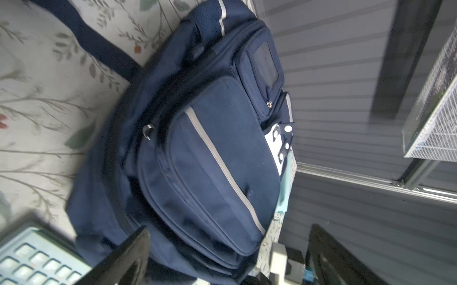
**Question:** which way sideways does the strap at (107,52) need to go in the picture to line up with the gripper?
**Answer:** right

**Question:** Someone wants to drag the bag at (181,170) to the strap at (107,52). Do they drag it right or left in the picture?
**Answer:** left

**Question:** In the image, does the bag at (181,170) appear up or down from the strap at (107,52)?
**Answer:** down

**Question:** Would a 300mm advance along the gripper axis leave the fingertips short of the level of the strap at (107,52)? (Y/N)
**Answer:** N

